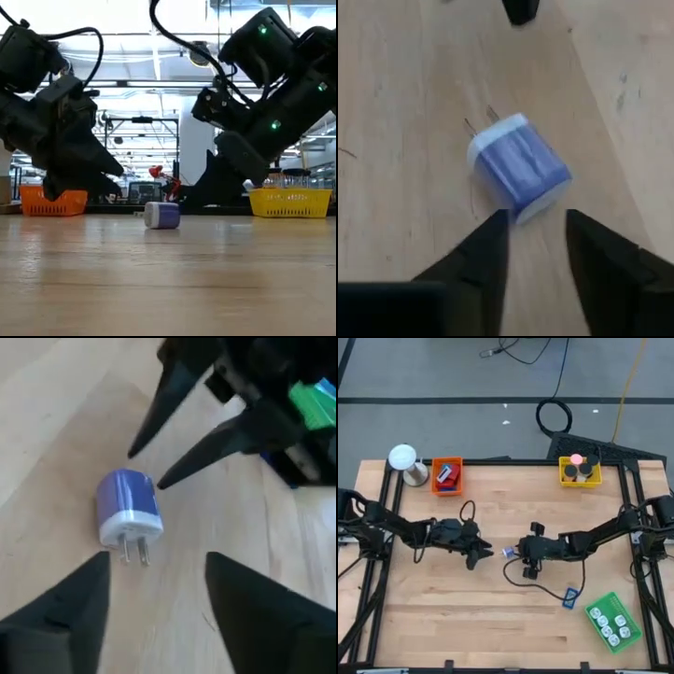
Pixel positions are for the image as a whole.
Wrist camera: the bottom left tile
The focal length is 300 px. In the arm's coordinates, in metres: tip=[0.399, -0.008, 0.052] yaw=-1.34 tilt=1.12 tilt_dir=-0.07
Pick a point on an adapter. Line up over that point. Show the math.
Adapter: pixel (129, 506)
Going straight down, the gripper lands at: (92, 609)
Gap right in the picture ≈ 0.002 m
Gap up in the picture ≈ 0.042 m
Picture right, in the arm's axes = (cos(yaw), sin(yaw)) = (cos(-1.34), sin(-1.34)) = (0.229, -0.973)
Picture up, in the arm's axes = (-sin(yaw), cos(yaw)) = (0.973, 0.229)
Move = gap right × picture right + gap up × picture up = 0.002 × (0.229, -0.973) + 0.042 × (0.973, 0.229) = (0.041, 0.008) m
Target = tip + move = (0.399, -0.008) + (0.041, 0.008) = (0.440, 0.000) m
Distance to move = √(0.041² + 0.008²) = 0.042 m
Lined up to begin with (within 0.02 m)? 0.042 ≥ 0.02, so no
